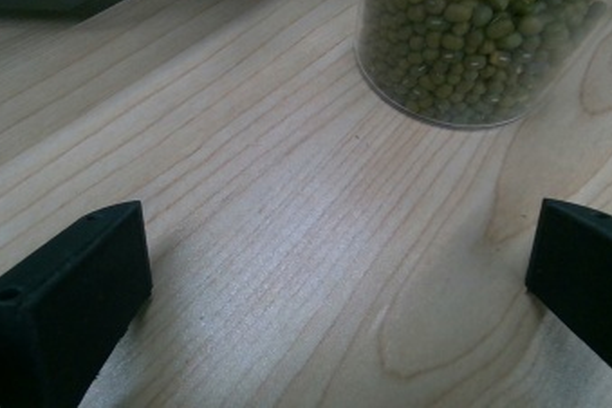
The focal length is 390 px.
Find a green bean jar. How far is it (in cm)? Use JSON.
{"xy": [470, 37], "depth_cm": 8.7}
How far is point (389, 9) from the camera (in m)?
0.10
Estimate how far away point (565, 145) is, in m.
0.11
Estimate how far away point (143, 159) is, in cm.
10.7
